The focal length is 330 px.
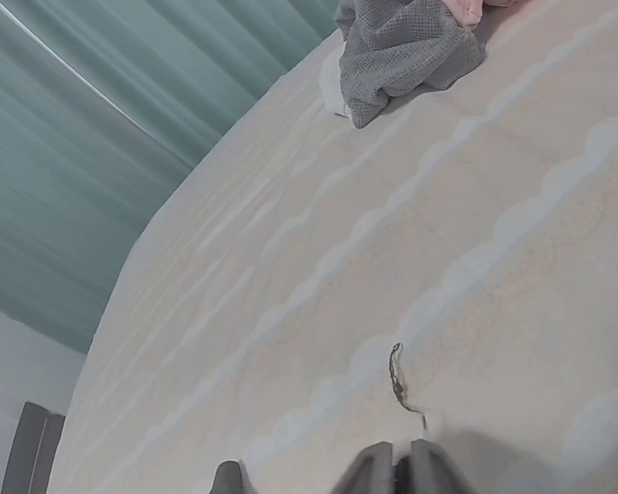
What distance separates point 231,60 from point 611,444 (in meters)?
1.494

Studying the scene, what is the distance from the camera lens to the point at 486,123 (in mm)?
167

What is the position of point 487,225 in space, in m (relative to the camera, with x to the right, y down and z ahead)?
(0.075, -0.010, 0.128)

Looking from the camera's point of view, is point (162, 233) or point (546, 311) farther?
point (162, 233)

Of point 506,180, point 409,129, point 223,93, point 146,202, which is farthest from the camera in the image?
point 146,202

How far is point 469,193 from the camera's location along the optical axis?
147 millimetres

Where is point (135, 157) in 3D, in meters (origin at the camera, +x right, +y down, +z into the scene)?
(-0.787, -0.398, 1.463)

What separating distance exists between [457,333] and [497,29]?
10.80 inches

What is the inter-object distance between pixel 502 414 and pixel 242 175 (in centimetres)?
48.6

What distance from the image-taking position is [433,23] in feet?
0.751

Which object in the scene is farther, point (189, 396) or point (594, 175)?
point (189, 396)

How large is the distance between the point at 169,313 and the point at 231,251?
129 mm

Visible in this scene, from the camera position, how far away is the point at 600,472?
53 mm

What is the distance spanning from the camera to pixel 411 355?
12.2 centimetres

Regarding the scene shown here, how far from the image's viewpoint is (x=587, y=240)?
0.090 m

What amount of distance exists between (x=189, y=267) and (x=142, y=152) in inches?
49.43

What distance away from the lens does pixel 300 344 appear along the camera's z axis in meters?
0.178

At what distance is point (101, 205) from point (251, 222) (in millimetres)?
1591

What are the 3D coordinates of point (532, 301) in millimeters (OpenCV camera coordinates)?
(75, 18, 95)

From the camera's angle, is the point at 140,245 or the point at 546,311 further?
the point at 140,245

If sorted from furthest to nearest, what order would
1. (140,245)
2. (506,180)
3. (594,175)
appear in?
(140,245)
(506,180)
(594,175)

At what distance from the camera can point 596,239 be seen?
0.087 m

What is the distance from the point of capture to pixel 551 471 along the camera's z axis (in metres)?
0.063
